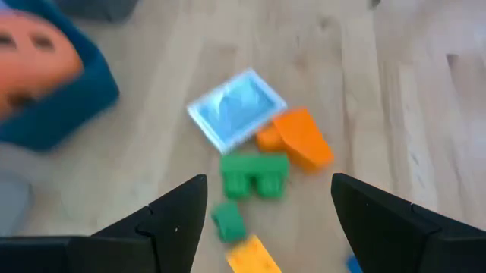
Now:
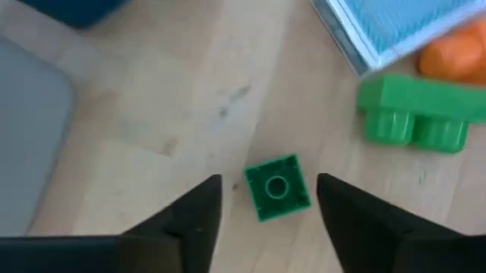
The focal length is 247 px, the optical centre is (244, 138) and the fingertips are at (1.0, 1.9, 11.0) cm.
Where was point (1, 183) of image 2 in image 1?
out of view
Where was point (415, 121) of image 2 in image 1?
[251, 180]
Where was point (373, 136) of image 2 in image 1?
[228, 190]
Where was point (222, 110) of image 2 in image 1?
[134, 189]
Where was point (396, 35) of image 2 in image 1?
[233, 131]
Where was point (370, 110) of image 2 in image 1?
[224, 175]
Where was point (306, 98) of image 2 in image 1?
[189, 174]
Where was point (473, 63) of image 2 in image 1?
[277, 141]
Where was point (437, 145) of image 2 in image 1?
[268, 193]
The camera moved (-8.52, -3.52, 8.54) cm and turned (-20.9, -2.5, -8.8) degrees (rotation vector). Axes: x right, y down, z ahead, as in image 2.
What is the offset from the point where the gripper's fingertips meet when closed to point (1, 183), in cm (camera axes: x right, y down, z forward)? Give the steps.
In image 1: out of view, so can't triangulate
Estimated depth ≈ 14.5 cm
Right of the camera ≈ -14.5 cm
Down from the camera ≈ 2.7 cm
From the fingertips = (right, down, depth) − fingertips = (-14.5, 2.7, 14.5) − (1.0, 1.9, 11.0) = (-15.5, 0.8, 3.5) cm
If I closed now, would that point be between the fingertips? no
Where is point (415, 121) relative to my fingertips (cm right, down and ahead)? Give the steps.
In image 1: (251, 180)
Lens distortion: small
Corrected for the turn = (251, 180) rotated by (20.9, 2.5, 8.8) degrees = (262, 91)
Shift in x = 262 − 415 = -153 px
Pixels from centre = 262 − 244 = 18 px
Depth = (focal length × move right − pixels from centre × move ahead) / shift = (247 × (-8.52) − 18 × 8.54) / (-153) = (-2104.44 − 153.72) / (-153) = -2258.16 / (-153) = 14.8 cm
Right of the camera = (x − centre x) × depth / focal length = (415 − 244) × 14.8 / 247 = 10.2 cm
Down from the camera = (y − centre y) × depth / focal length = (121 − 138) × 14.8 / 247 = -1.0 cm
From the fingertips = (right, down, depth) − fingertips = (10.2, -1.0, 14.8) − (1.0, 1.9, 11.0) = (9.2, -2.9, 3.8) cm
If I closed now, would that point be between the fingertips? no
